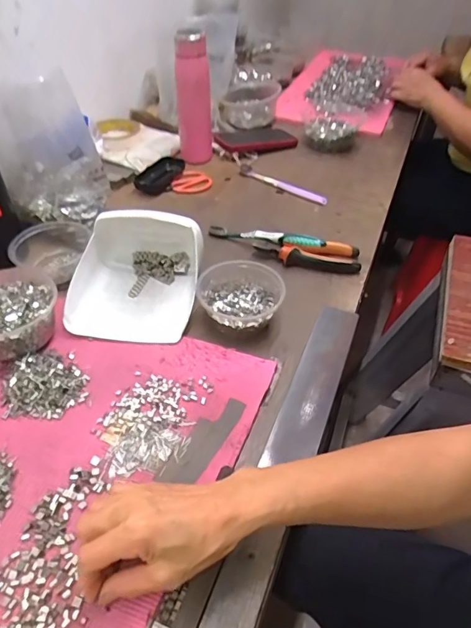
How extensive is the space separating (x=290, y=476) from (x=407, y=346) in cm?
68.7

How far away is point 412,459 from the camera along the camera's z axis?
0.362 m

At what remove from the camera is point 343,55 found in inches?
56.73

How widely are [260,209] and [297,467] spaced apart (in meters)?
0.555

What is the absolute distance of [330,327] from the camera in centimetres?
57.8

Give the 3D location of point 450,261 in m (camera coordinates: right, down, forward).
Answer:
(0.346, -0.084, 0.743)

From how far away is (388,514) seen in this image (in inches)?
14.26

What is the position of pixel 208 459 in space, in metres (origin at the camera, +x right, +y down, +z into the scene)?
(-0.026, 0.138, 0.441)

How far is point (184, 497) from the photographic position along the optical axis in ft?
1.133

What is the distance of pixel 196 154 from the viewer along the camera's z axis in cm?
91.4

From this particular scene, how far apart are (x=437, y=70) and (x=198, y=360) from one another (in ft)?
3.524

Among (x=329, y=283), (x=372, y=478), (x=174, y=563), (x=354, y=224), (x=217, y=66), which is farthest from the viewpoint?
(x=217, y=66)

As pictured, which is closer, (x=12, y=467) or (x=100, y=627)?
(x=100, y=627)

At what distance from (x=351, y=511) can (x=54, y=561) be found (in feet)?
0.788

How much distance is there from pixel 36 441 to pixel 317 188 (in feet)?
2.036

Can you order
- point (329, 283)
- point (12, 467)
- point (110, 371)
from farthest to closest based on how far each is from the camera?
point (329, 283)
point (110, 371)
point (12, 467)

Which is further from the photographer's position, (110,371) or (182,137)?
(182,137)

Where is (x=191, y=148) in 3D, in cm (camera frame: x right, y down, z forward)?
(-8.7, -32.4, 90.7)

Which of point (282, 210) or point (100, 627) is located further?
point (282, 210)

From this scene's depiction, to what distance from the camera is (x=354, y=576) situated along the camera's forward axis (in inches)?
20.23

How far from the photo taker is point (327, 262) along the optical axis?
2.171 feet

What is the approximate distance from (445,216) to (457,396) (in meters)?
0.624

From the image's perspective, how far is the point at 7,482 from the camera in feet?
1.369
